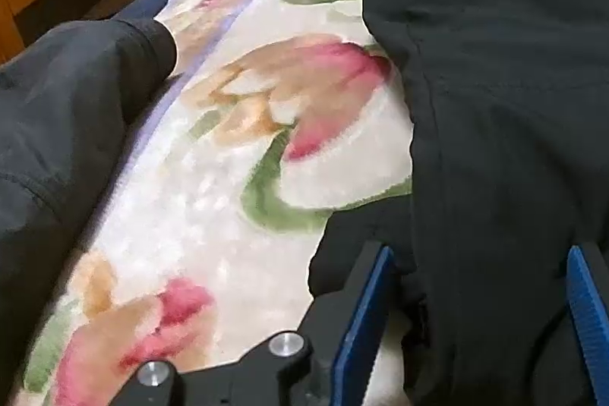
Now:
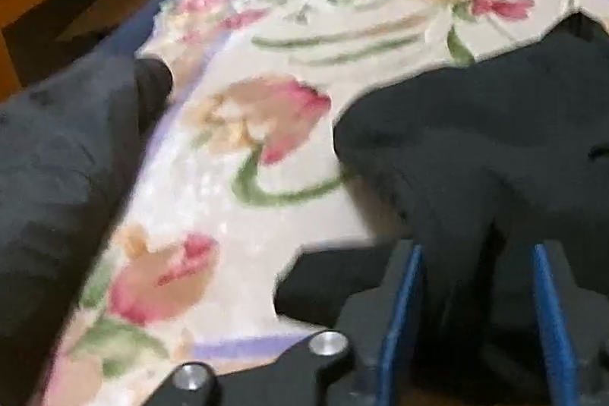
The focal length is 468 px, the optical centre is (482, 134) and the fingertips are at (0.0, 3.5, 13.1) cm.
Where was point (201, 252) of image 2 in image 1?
[186, 316]
